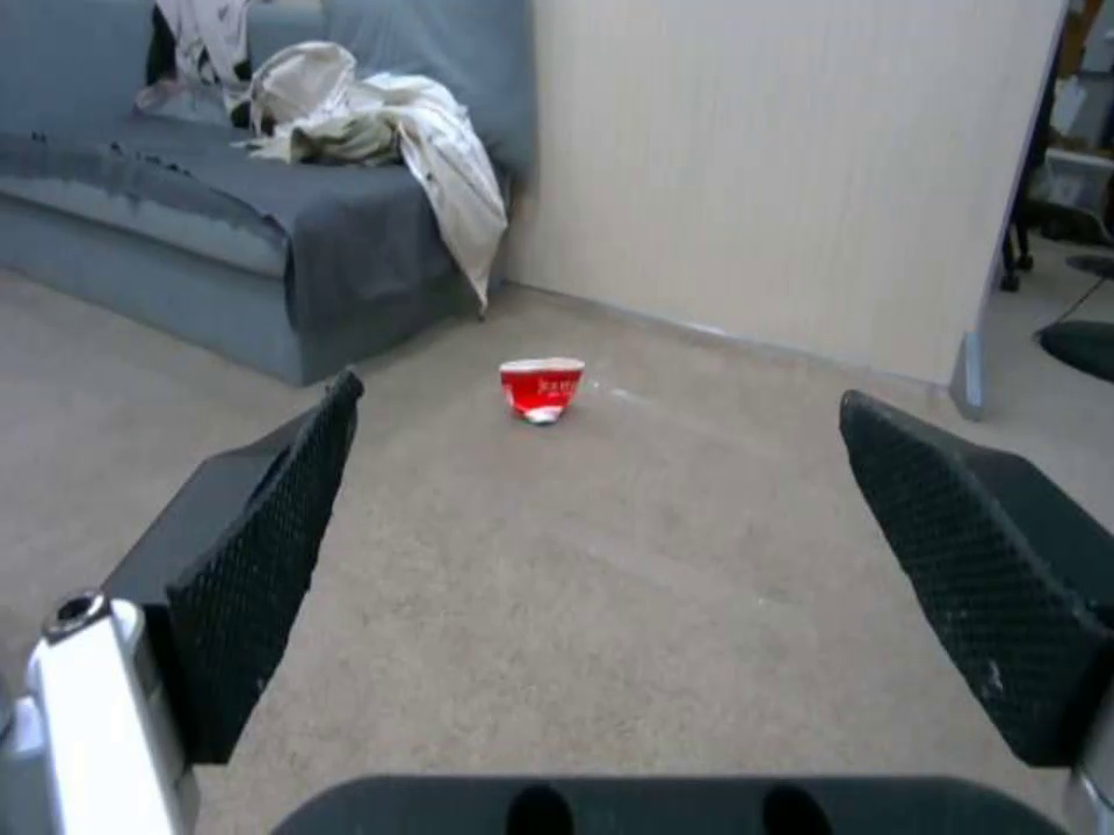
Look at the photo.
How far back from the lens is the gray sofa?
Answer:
38.2 inches
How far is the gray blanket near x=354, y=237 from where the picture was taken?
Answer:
42.1 inches
